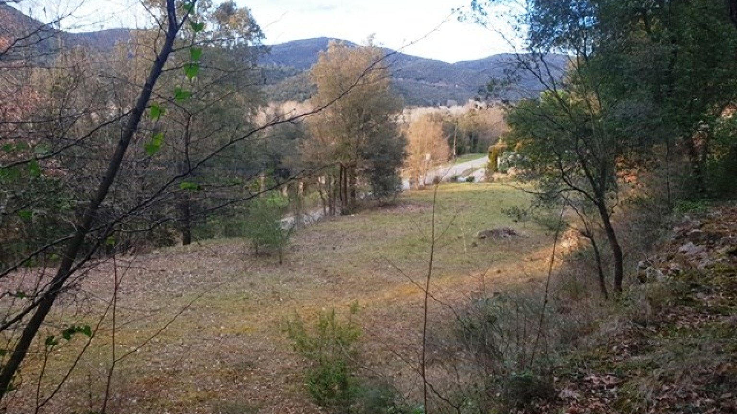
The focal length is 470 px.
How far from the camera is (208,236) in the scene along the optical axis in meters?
14.6

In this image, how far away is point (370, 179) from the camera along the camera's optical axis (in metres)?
21.6

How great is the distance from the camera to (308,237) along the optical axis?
15.5 metres

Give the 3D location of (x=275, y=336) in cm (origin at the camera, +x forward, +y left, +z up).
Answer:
(746, 147, -206)

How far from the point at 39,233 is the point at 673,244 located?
6761 millimetres

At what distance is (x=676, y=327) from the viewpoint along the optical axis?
3.61 metres

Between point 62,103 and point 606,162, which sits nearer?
point 62,103

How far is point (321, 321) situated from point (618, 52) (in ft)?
22.2

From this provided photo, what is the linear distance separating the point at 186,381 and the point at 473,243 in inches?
391

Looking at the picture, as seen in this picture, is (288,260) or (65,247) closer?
(65,247)

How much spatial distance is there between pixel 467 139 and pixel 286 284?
951 inches

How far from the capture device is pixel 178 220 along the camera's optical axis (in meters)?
1.70

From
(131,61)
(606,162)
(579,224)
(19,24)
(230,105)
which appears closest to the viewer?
(19,24)

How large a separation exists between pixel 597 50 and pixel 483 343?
6.47 meters

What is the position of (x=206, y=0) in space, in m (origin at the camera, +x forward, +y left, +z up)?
(12.46, 4.30, 5.48)

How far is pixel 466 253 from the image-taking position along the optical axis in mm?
13055

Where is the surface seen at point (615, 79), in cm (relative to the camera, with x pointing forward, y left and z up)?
(826, -433, 224)

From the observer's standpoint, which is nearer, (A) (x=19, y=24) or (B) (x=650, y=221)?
(A) (x=19, y=24)

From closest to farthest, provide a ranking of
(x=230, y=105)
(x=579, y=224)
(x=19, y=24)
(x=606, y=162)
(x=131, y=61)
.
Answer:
(x=19, y=24) < (x=131, y=61) < (x=606, y=162) < (x=579, y=224) < (x=230, y=105)

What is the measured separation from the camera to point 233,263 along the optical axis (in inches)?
460

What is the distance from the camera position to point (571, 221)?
12.1m

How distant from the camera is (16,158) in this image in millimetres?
2641

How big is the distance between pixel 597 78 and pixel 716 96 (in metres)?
1.85
